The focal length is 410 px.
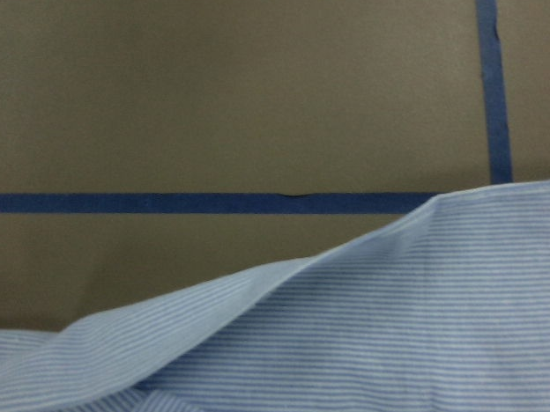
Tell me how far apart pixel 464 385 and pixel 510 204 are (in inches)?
3.01

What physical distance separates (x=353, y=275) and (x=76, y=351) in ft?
0.389

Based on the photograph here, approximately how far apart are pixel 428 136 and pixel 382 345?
96 mm

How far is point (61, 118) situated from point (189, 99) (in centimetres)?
6.6

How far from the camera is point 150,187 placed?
0.197 m

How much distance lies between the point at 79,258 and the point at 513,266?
195 millimetres

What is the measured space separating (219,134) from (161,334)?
0.310 feet

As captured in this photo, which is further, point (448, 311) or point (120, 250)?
point (120, 250)

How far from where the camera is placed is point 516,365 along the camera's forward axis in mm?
161

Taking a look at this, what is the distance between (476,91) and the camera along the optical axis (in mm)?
190

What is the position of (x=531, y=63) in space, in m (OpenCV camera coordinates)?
(0.120, -0.067, 0.190)

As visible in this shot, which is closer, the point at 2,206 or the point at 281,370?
the point at 281,370

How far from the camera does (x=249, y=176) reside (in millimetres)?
193

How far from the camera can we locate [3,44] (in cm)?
21.1

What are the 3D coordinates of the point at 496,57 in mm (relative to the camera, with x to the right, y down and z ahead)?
(104, -70, 191)

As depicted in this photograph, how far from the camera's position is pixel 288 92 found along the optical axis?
7.74 inches

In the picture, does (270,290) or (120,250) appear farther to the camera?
(120,250)

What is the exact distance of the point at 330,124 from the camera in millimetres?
193

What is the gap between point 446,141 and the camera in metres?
0.188

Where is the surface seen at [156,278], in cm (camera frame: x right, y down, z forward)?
(-5.5, 3.4, 19.1)

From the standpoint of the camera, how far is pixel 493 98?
0.620 ft
